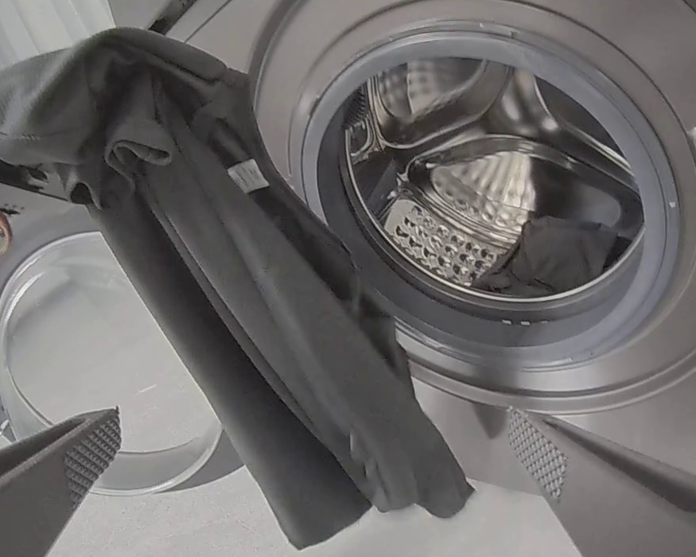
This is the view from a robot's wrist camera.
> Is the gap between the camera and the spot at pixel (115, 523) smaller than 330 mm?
no
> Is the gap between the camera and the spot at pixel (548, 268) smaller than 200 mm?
no
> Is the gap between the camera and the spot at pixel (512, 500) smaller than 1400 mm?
yes
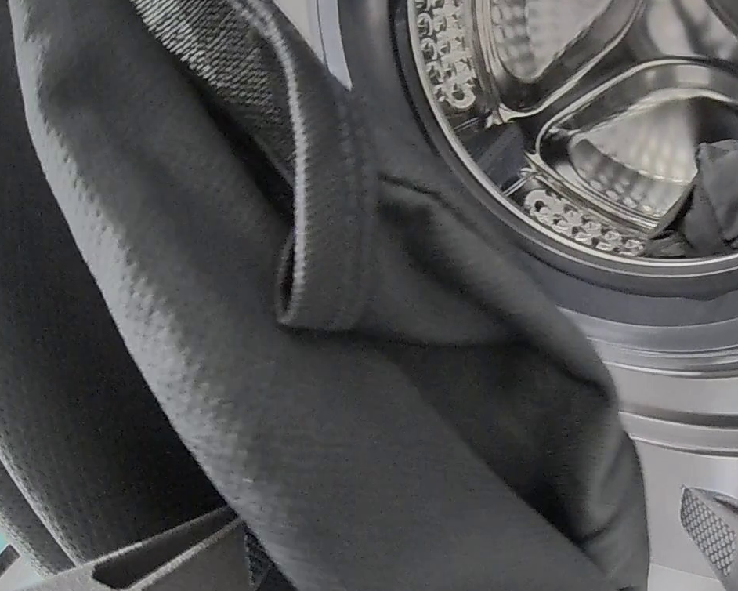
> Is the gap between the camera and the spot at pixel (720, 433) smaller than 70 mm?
no
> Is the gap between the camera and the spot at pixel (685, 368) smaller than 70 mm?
no
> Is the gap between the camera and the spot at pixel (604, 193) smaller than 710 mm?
yes
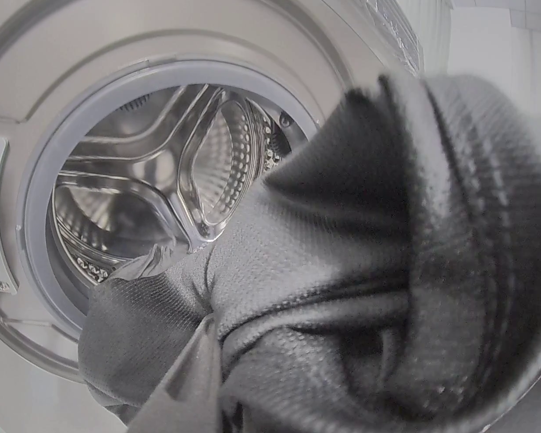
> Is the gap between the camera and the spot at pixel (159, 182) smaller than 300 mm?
no
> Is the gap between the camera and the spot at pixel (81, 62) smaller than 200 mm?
yes
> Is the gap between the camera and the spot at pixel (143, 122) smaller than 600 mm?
yes
